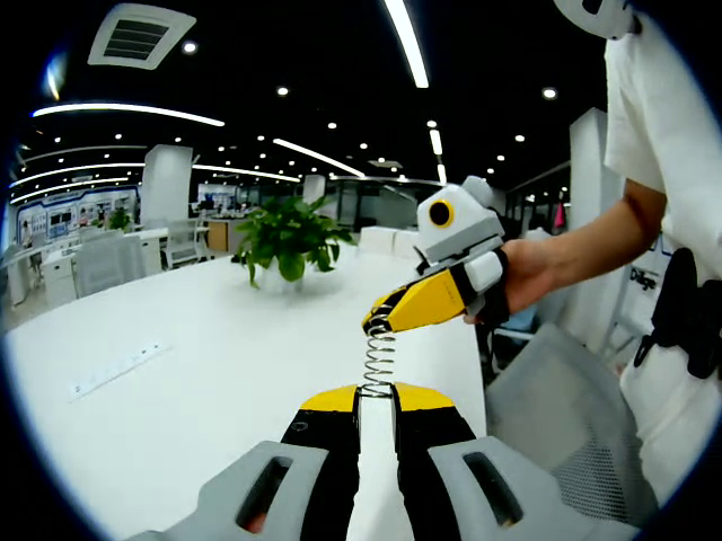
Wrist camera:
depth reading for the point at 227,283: 74.3 cm.
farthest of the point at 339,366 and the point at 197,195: The point at 197,195.
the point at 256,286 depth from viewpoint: 70.7 cm.
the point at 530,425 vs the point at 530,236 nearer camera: The point at 530,425.
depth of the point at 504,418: 26.7 cm.
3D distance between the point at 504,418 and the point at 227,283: 87.5 cm.
